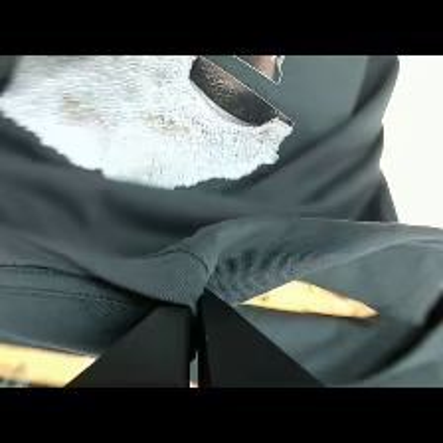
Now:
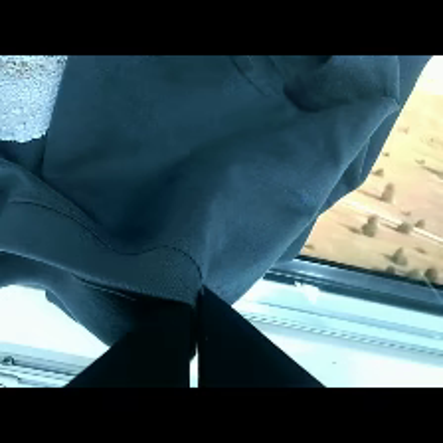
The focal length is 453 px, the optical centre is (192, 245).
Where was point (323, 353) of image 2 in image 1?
out of view
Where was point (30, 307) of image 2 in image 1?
out of view
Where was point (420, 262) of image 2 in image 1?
out of view
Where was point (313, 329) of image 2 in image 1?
out of view
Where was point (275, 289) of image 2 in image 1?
out of view
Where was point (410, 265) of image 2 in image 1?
out of view
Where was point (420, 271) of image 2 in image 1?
out of view
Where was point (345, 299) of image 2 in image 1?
out of view
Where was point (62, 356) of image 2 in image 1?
out of view
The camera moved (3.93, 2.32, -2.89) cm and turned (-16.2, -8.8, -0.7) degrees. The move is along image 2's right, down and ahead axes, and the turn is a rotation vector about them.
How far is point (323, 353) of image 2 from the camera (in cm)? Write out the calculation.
Match in image 1: out of view, so can't triangulate
Depth by eye ≈ 39.6 cm
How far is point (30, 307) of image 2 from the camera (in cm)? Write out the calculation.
Match in image 1: out of view, so can't triangulate
Depth by eye ≈ 39.5 cm
